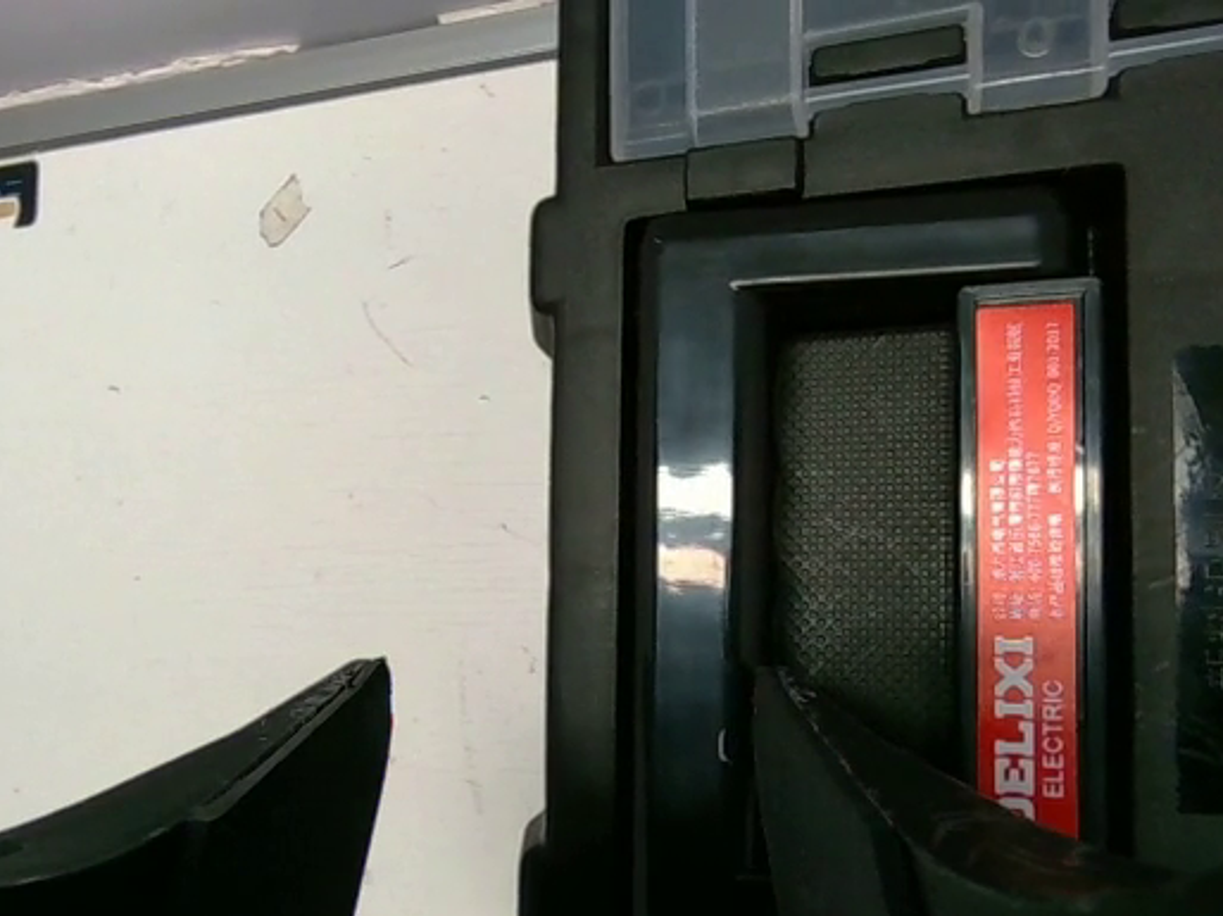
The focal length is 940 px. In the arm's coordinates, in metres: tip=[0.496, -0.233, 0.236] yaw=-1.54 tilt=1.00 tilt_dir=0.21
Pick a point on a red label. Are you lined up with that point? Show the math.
Red label: at (1029, 572)
Spot straight below the gripper: (594, 683)
Offset right in the image ≈ 0.071 m
Offset up in the image ≈ 0.018 m
Image right, in the arm's axes = (cos(yaw), sin(yaw)) = (cos(-1.54), sin(-1.54)) = (0.031, -1.000)
Image up, in the arm's axes = (-sin(yaw), cos(yaw)) = (1.000, 0.031)
Move = offset right × image right + offset up × image up = 0.071 × (0.031, -1.000) + 0.018 × (1.000, 0.031) = (0.020, -0.070) m
New position = tip + move = (0.496, -0.233) + (0.020, -0.070) = (0.516, -0.303) m
Length of the move = √(0.020² + (-0.070)²) = 0.073 m
Lined up (within 0.02 m)? 0.073 ≥ 0.02, so no
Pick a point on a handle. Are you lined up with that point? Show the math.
Handle: at (691, 572)
Spot straight below the gripper: (594, 683)
Offset right in the image ≈ 0.018 m
Offset up in the image ≈ 0.019 m
Image right, in the arm's axes = (cos(yaw), sin(yaw)) = (cos(-1.54), sin(-1.54)) = (0.031, -1.000)
Image up, in the arm's axes = (-sin(yaw), cos(yaw)) = (1.000, 0.031)
Move = offset right × image right + offset up × image up = 0.018 × (0.031, -1.000) + 0.019 × (1.000, 0.031) = (0.020, -0.017) m
New position = tip + move = (0.496, -0.233) + (0.020, -0.017) = (0.516, -0.250) m
Length of the move = √(0.020² + (-0.017)²) = 0.026 m
Lined up (within 0.02 m)? 0.026 ≥ 0.02, so no
